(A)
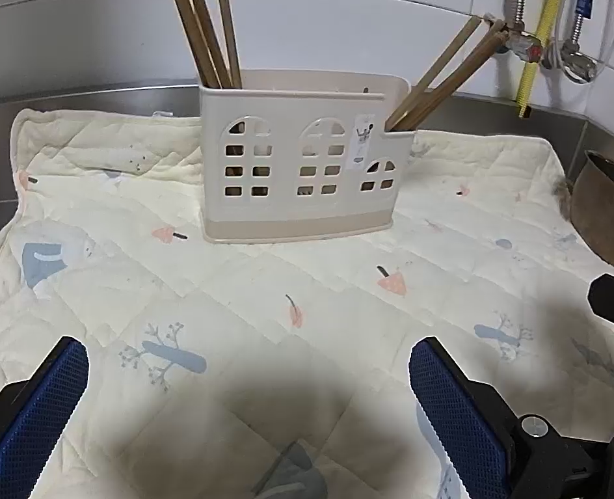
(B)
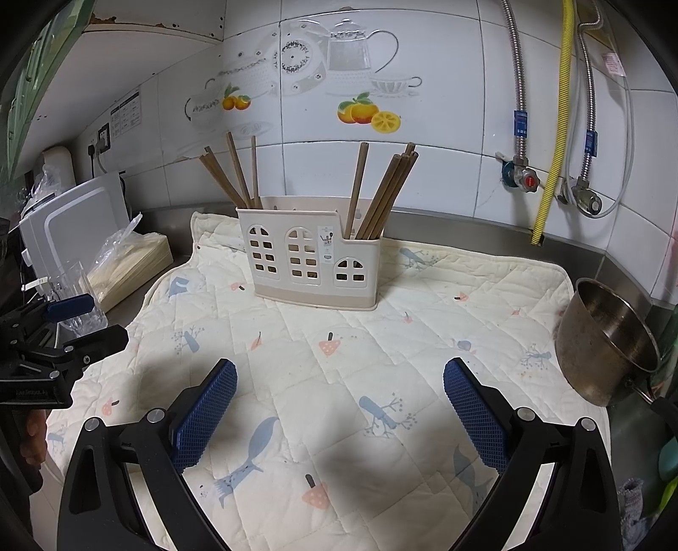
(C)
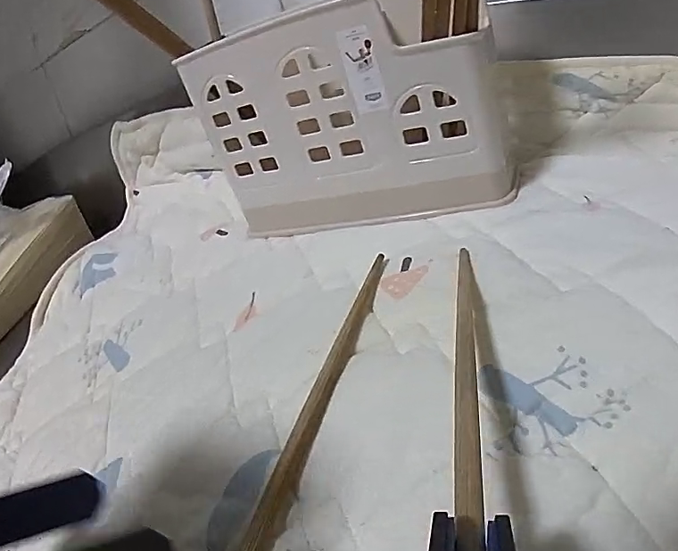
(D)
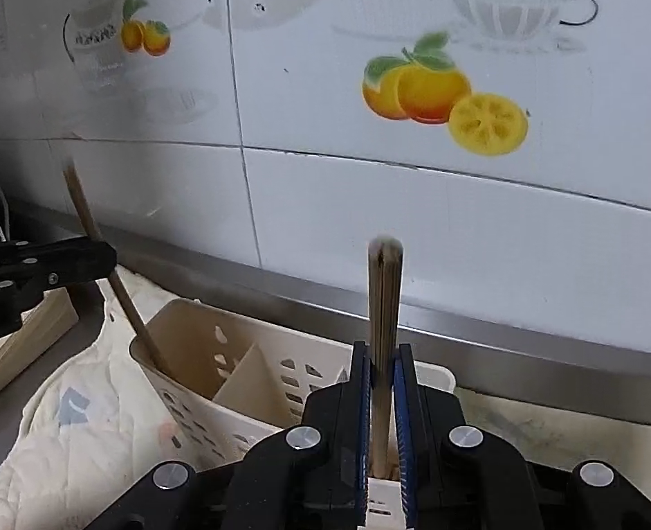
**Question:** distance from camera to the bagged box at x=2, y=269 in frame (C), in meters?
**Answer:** The bagged box at x=2, y=269 in frame (C) sits about 0.504 meters away.

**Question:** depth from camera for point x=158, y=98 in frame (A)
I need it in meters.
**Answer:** That's 0.365 meters.

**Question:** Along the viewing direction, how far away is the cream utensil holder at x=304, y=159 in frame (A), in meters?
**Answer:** 0.324 meters or so.

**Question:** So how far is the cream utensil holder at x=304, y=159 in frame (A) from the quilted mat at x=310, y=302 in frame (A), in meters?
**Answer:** The distance is about 0.116 meters.

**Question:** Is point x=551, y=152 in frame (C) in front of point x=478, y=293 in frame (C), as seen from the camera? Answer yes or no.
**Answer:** No.

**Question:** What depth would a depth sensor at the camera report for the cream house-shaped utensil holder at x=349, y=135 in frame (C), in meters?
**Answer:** Close to 0.323 meters.

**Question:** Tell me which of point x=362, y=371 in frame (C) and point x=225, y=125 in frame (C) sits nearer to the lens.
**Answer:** It looks like point x=362, y=371 in frame (C) is nearer.

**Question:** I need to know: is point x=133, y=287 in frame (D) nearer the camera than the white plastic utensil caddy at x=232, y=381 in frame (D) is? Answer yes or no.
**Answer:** No.

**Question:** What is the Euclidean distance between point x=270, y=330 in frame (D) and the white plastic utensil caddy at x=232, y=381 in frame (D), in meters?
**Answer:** I'd say 0.043 meters.

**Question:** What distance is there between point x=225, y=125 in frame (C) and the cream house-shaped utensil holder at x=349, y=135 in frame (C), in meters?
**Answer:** The distance is about 0.089 meters.

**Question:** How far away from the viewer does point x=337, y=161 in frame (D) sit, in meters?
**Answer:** It's about 0.279 meters away.

